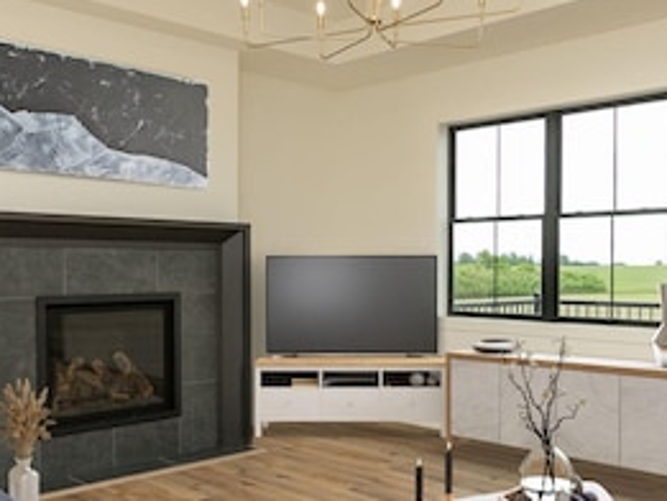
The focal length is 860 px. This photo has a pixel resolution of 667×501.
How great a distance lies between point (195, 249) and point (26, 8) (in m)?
1.70

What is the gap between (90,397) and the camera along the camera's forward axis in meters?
5.15

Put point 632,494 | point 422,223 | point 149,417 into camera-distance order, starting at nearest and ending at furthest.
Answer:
point 632,494, point 149,417, point 422,223

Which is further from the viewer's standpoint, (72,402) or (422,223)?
(422,223)

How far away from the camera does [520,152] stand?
602 centimetres

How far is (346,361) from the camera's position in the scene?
586 cm

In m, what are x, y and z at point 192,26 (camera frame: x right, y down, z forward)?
(-0.84, -1.33, 5.34)

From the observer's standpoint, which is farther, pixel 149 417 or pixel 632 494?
pixel 149 417

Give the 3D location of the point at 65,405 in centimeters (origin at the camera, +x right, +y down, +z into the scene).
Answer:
(-157, 91, 501)

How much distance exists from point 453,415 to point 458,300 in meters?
1.02

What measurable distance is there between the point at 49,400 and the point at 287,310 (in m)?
1.77

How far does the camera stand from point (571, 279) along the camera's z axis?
565 centimetres

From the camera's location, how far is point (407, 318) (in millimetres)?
5996

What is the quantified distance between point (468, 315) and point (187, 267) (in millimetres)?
2041

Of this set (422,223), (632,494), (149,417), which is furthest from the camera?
(422,223)

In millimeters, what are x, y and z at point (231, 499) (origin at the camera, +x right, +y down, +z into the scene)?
(-537, 1315, 4423)

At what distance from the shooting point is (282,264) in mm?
6034

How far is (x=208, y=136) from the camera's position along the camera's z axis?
5727mm

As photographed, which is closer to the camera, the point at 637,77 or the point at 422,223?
the point at 637,77

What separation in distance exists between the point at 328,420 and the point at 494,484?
150 centimetres

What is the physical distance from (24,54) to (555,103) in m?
3.20

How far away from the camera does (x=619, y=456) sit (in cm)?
462

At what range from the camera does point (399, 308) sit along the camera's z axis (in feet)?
19.7
